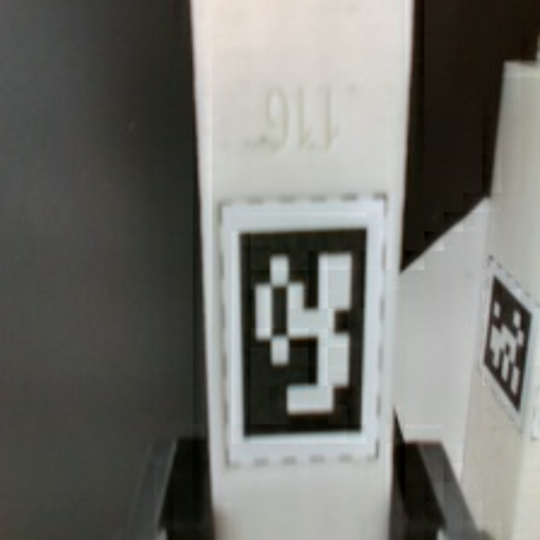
Q1. Judging by the image, how wide do you think the black-and-white square tag at pixel [302, 280] is?
A1. approx. 27 millimetres

Q2. how far away is the black-and-white square tag at pixel [302, 280] from the camera in this shot
A2. approx. 64 millimetres

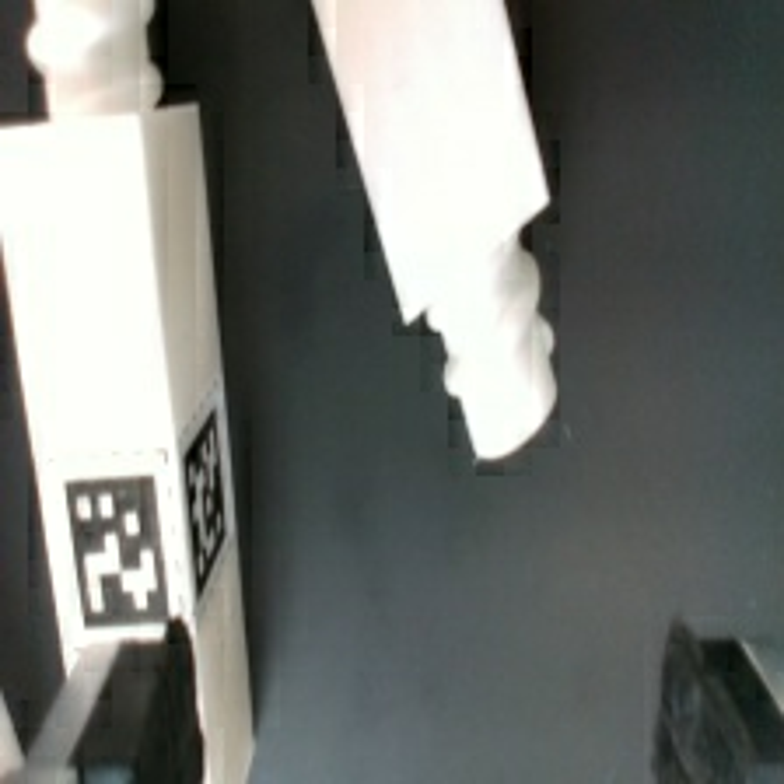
Q3. how far away is the black-and-white square tag at pixel [117, 533] from the camera in this shot
A3. approx. 119 millimetres

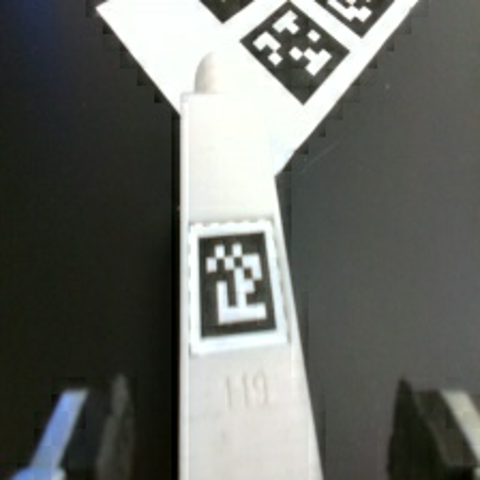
Q4. how far away is the black-and-white square tag at pixel [236, 290] from the camera in this shot
A4. approx. 91 millimetres

